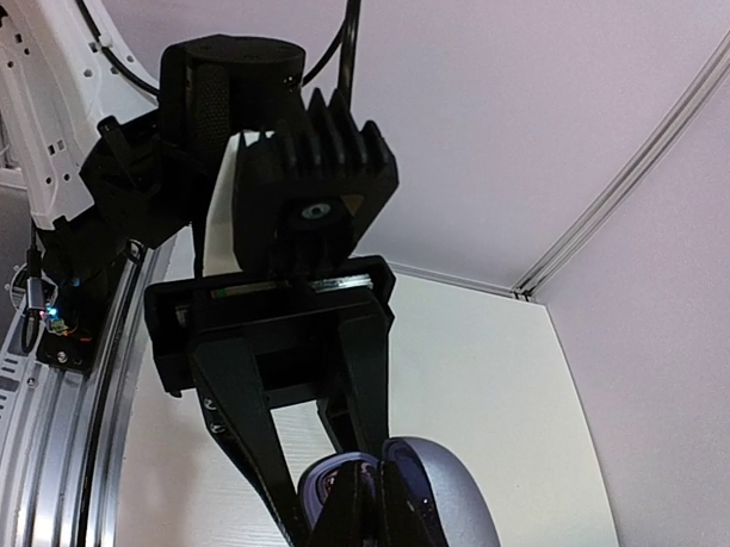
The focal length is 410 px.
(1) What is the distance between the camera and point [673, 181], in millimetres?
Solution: 538 millimetres.
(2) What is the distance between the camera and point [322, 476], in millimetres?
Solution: 103 millimetres.
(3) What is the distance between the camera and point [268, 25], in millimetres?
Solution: 411 millimetres.
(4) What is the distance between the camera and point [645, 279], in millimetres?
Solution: 574 millimetres.
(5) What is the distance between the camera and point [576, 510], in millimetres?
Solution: 495 millimetres.
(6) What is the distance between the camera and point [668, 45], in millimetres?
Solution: 433 millimetres.
